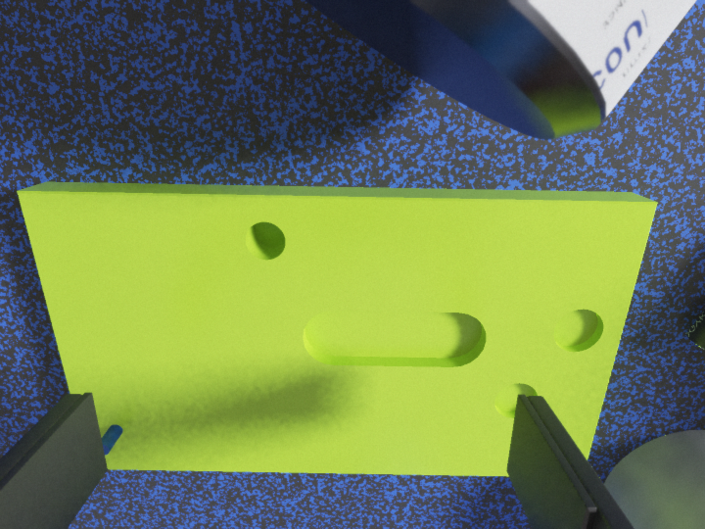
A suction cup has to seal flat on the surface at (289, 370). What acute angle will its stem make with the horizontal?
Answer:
90 degrees.
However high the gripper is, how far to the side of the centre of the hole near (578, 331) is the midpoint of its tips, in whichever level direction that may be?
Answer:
72mm.
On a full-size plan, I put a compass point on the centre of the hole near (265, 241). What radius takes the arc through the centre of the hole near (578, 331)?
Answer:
87mm.
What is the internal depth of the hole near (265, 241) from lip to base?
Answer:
10mm.
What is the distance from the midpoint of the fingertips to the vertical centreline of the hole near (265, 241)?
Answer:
37mm.
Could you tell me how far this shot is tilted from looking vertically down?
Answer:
22 degrees.
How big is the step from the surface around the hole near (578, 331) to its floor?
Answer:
3mm.
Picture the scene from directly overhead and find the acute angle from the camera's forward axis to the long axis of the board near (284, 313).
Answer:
90 degrees.
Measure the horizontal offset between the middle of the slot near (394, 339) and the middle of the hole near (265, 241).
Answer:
44mm.
